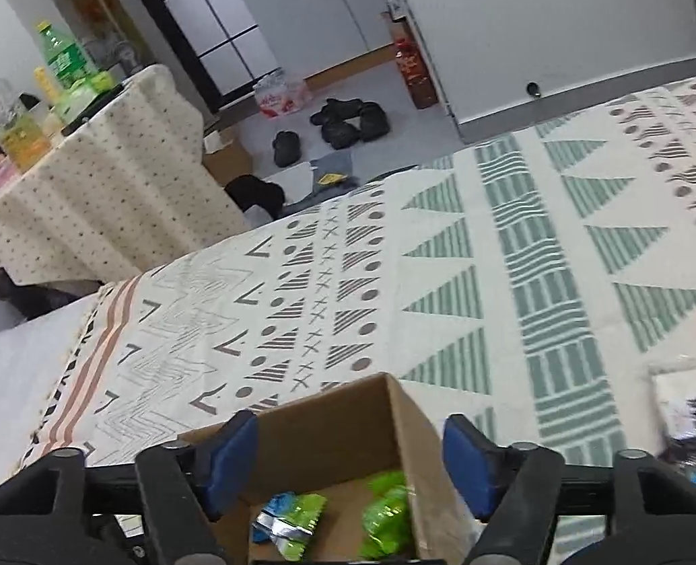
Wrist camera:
Depth reading at pixel 298,472? No need to be exact.
315 mm.

Which would the camera see as farther away: pixel 647,400 or pixel 349,289?
Pixel 349,289.

From where this photo was taken, how far away is pixel 583,420? No need to be exact.
289 mm.

In this photo, does pixel 459,364 lie less than 220 mm from the point the shot was taken from? Reply YES or NO.
NO.

What is the depth value of pixel 226,85? No need to be exact.
3167 mm.

Depth of pixel 473,299 from the viewer? No need to be exact.
421 mm.

